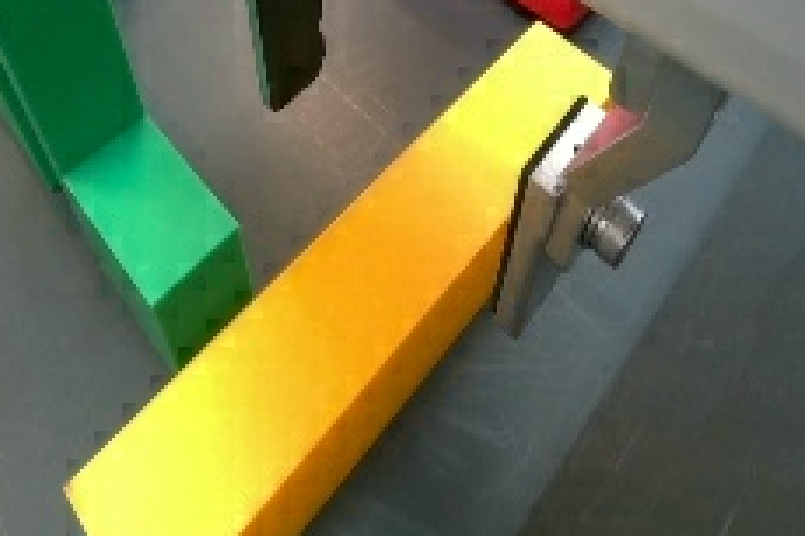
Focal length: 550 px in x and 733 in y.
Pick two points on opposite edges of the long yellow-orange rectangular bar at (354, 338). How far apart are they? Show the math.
True size ≈ 5.1 cm
Edges: (279, 277), (415, 388)
Size in pixels = √((415 - 279)² + (388 - 277)²) = 176 px
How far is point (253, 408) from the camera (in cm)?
14.1
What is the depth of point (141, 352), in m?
0.190
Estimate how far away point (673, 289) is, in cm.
18.9
